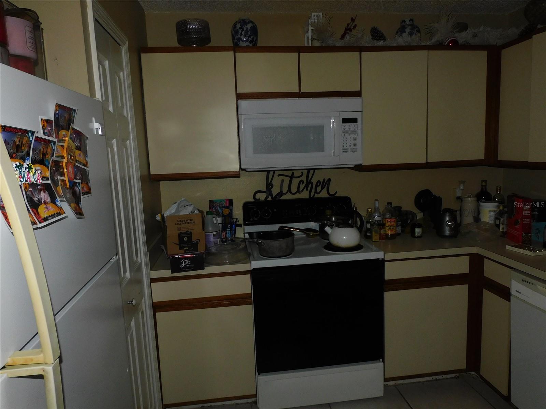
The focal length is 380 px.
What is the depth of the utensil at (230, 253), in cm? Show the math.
Edge pixels: (204, 260), (249, 253)
True span ≈ 26.3 cm
Span in pixels = sqrt((249 - 204)^2 + (260 - 253)^2) = 46 px
Distance = focal length * true span / span in pixels = 380 * 26.3 / 46 = 217.3 cm
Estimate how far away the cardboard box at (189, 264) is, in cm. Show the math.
Edge pixels: (169, 265), (204, 260)
True span ≈ 18.7 cm
Span in pixels = sqrt((204 - 169)^2 + (265 - 260)^2) = 35 px
Distance = focal length * true span / span in pixels = 380 * 18.7 / 35 = 203.0 cm
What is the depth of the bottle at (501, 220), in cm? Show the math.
Edge pixels: (501, 205), (500, 235)
True span ≈ 20.0 cm
Span in pixels = sqrt((501 - 500)^2 + (235 - 205)^2) = 30 px
Distance = focal length * true span / span in pixels = 380 * 20.0 / 30 = 253.3 cm
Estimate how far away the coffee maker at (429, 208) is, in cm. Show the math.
Edge pixels: (433, 192), (433, 227)
True span ≈ 24.3 cm
Span in pixels = 227 - 192 = 35 px
Distance = focal length * true span / span in pixels = 380 * 24.3 / 35 = 263.8 cm
